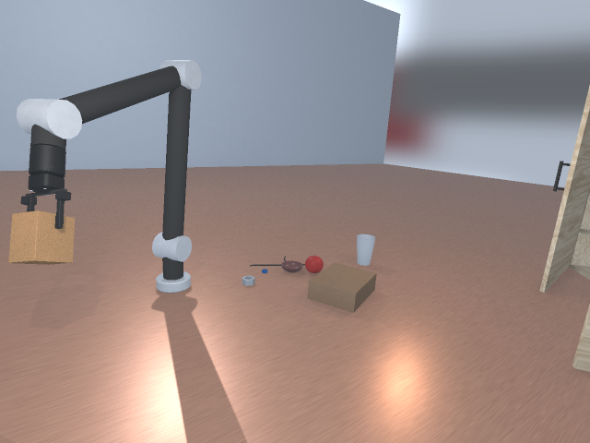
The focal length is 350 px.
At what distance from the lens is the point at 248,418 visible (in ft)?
2.122

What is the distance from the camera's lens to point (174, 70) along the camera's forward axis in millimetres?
1006

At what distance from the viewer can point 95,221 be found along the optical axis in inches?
72.46

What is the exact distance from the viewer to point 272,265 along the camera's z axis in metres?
1.375

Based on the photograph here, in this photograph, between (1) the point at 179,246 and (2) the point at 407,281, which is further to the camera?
(2) the point at 407,281

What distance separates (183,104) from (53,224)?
0.510 metres

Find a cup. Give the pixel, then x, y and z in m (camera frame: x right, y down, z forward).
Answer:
[364, 248], at (0.277, 0.108, 1.405)

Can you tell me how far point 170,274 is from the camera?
1115 mm

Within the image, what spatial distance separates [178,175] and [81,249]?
0.685 meters

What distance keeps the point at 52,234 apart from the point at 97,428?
374 millimetres

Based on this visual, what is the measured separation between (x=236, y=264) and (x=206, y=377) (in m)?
0.648

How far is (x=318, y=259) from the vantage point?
1301 mm

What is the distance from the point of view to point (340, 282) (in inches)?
43.34

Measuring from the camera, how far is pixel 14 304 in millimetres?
997

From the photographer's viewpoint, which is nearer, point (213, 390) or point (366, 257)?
point (213, 390)

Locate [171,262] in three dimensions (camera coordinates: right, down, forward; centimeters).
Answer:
(-38.8, 12.8, 110.5)

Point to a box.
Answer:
(41, 239)

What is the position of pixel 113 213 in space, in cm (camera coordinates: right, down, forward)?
(-103.8, -4.5, 202.4)

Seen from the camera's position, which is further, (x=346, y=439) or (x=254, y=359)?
(x=254, y=359)
